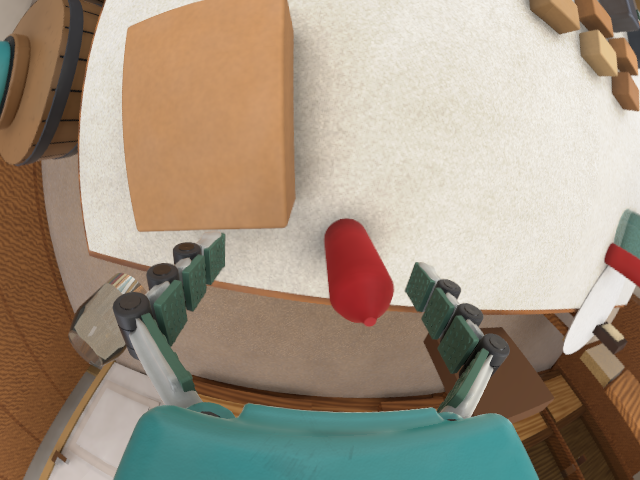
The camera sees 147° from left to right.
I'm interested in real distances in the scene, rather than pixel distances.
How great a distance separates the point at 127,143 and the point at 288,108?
138 millimetres

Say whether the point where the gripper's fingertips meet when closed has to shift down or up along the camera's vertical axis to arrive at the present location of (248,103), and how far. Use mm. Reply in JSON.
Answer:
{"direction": "up", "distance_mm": 108}

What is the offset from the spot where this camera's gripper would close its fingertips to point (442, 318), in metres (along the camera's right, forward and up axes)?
(0.060, -0.039, -0.024)

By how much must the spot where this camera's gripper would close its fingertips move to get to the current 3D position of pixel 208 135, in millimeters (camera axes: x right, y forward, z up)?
(-80, 6, 89)

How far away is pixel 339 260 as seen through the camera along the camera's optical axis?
0.639 ft

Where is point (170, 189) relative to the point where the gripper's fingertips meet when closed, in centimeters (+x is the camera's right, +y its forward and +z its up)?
(-11.7, 2.0, 5.4)

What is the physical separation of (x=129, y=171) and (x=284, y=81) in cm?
14.4

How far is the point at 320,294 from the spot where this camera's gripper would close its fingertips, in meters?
0.174

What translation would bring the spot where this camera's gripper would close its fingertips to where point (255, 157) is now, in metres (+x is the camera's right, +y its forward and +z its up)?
(-0.045, 0.014, 0.072)

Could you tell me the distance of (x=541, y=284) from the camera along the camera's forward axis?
0.329m

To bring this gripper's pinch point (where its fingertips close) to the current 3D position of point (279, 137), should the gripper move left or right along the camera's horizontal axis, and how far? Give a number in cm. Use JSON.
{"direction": "left", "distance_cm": 2.8}

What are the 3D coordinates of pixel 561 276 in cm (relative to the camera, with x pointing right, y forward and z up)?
(47.7, 32.7, -7.2)

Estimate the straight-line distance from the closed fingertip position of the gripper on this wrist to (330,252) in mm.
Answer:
75

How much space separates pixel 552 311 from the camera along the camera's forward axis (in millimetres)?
379

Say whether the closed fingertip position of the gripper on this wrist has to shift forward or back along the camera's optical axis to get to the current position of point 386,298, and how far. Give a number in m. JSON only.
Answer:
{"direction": "forward", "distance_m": 0.019}

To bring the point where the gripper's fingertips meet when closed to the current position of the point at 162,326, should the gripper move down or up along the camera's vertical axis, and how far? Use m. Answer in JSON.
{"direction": "down", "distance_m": 0.018}

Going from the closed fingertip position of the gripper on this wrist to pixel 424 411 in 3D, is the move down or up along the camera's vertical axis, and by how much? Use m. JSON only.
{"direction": "down", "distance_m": 0.025}

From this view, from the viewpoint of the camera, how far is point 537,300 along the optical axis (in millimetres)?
344

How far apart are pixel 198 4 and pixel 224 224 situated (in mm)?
180

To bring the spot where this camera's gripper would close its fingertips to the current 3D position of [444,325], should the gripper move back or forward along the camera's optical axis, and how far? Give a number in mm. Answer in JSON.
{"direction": "back", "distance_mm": 39}
